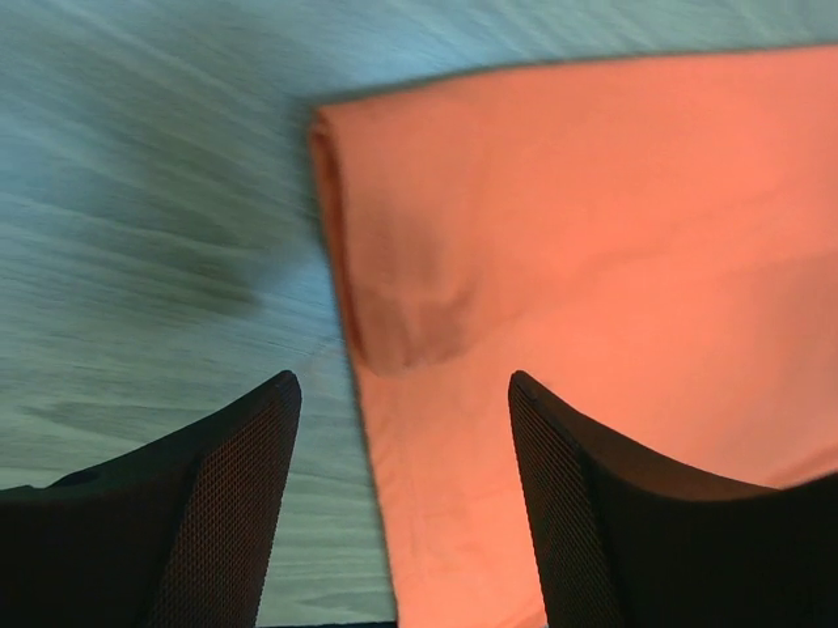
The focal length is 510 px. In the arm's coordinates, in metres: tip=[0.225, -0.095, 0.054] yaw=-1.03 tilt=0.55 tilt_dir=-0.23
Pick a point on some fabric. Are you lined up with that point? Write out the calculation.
Fabric: pixel (612, 229)
Spot straight below the gripper: (364, 332)
Error right in the picture ≈ 0.108 m
Error up in the picture ≈ 0.022 m
Picture right, in the arm's axes = (cos(yaw), sin(yaw)) = (cos(-1.03), sin(-1.03)) = (0.515, -0.857)
Picture up, in the arm's axes = (-sin(yaw), cos(yaw)) = (0.857, 0.515)
Move = error right × picture right + error up × picture up = 0.108 × (0.515, -0.857) + 0.022 × (0.857, 0.515) = (0.074, -0.081) m
Target = tip + move = (0.225, -0.095) + (0.074, -0.081) = (0.299, -0.176) m
Distance to move = √(0.074² + (-0.081)²) = 0.110 m
Lined up (within 0.02 m)? 0.110 ≥ 0.02, so no
